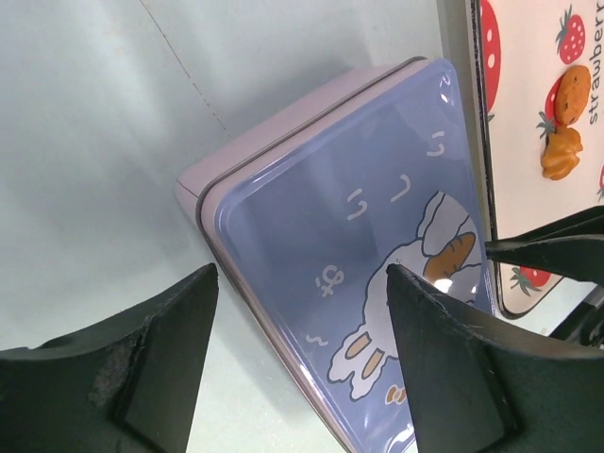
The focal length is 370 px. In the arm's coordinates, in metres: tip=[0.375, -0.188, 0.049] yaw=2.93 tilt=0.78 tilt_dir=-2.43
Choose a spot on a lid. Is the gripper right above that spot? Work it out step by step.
Lid: at (374, 193)
Where the gripper would land: (300, 273)
Offset right in the picture: about 0.026 m
Offset up in the picture: about 0.033 m
Picture right, in the arm's axes = (cos(yaw), sin(yaw)) = (cos(2.93), sin(2.93)) = (-0.978, 0.210)
Picture up, in the arm's axes = (-sin(yaw), cos(yaw)) = (-0.210, -0.978)
Move = offset right * picture right + offset up * picture up = 0.026 * (-0.978, 0.210) + 0.033 * (-0.210, -0.978) = (-0.032, -0.027) m
Goal = tip + move = (0.375, -0.188) + (-0.032, -0.027) = (0.343, -0.215) m
Distance to move = sqrt((-0.032)^2 + (-0.027)^2) = 0.042 m
Lined up (within 0.02 m)? 0.042 >= 0.02, so no
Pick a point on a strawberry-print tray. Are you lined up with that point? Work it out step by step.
Strawberry-print tray: at (529, 41)
Where the gripper would land: (300, 273)
Offset right in the picture: about 0.195 m
Offset up in the picture: about 0.109 m
Picture right, in the arm's axes = (cos(yaw), sin(yaw)) = (cos(2.93), sin(2.93)) = (-0.978, 0.210)
Picture up, in the arm's axes = (-sin(yaw), cos(yaw)) = (-0.210, -0.978)
Move = offset right * picture right + offset up * picture up = 0.195 * (-0.978, 0.210) + 0.109 * (-0.210, -0.978) = (-0.214, -0.066) m
Goal = tip + move = (0.375, -0.188) + (-0.214, -0.066) = (0.161, -0.254) m
Distance to move = sqrt((-0.214)^2 + (-0.066)^2) = 0.224 m
Lined up (within 0.02 m)? 0.224 >= 0.02, so no
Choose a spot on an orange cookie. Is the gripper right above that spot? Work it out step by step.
Orange cookie: at (576, 85)
Where the gripper would land: (300, 273)
Offset right in the picture: about 0.255 m
Offset up in the picture: about 0.084 m
Picture right, in the arm's axes = (cos(yaw), sin(yaw)) = (cos(2.93), sin(2.93)) = (-0.978, 0.210)
Picture up, in the arm's axes = (-sin(yaw), cos(yaw)) = (-0.210, -0.978)
Move = offset right * picture right + offset up * picture up = 0.255 * (-0.978, 0.210) + 0.084 * (-0.210, -0.978) = (-0.267, -0.029) m
Goal = tip + move = (0.375, -0.188) + (-0.267, -0.029) = (0.108, -0.217) m
Distance to move = sqrt((-0.267)^2 + (-0.029)^2) = 0.269 m
Lined up (within 0.02 m)? 0.269 >= 0.02, so no
